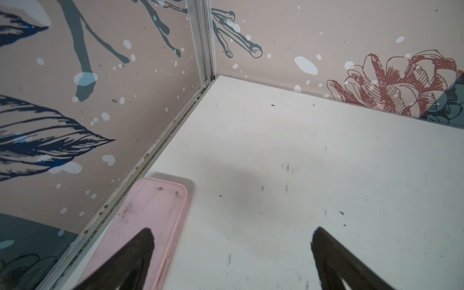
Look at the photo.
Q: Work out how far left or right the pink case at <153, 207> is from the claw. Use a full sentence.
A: The side offset from the fingertips to the pink case at <153, 207> works out to 107 mm to the left.
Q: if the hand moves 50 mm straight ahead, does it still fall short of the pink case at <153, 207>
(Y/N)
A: Y
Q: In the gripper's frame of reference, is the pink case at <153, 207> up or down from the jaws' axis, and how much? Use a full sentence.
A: The up/down offset of the pink case at <153, 207> from the tool axis, in the tool frame, is 94 mm down.
